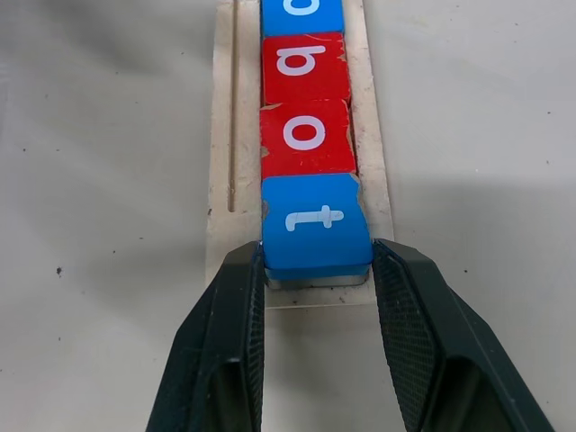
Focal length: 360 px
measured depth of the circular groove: Not visible.
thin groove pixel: (233, 108)
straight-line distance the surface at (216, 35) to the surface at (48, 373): 133 millimeters.
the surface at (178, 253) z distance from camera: 119 millimeters.
